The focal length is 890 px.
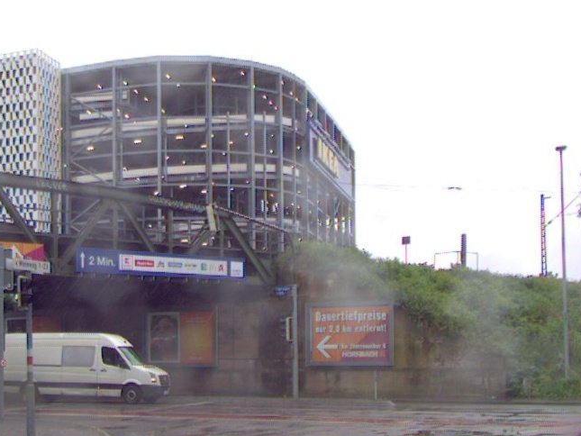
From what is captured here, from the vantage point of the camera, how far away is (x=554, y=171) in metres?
41.8

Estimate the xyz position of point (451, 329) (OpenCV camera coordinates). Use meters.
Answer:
(6.87, 4.76, 40.90)

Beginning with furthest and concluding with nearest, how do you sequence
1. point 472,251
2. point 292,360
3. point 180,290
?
point 472,251 → point 180,290 → point 292,360

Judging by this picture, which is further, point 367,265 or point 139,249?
point 367,265

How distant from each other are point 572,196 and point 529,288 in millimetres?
6605

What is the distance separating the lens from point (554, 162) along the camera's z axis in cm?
4201

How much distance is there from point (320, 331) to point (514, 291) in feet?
41.5

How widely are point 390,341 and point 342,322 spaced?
223 cm

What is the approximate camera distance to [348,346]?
41.6m

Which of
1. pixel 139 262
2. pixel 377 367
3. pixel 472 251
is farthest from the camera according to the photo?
pixel 472 251

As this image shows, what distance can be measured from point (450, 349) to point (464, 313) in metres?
1.88

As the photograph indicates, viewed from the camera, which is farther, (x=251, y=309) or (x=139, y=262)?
(x=251, y=309)

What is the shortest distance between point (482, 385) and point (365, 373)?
4906 mm

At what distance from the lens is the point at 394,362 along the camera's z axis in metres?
41.2

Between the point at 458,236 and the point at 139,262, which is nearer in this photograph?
the point at 139,262

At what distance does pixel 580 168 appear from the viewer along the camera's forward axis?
52.2 meters

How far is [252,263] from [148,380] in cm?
1253

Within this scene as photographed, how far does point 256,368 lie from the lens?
42.5 m

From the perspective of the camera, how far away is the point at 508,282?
170ft

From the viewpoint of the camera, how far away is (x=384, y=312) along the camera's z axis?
41372 millimetres

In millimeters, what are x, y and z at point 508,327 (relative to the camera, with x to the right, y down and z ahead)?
(9873, 5045, 44027)

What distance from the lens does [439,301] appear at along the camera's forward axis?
42.3 meters

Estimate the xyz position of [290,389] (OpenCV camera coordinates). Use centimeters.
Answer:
(1, 628, 3420)
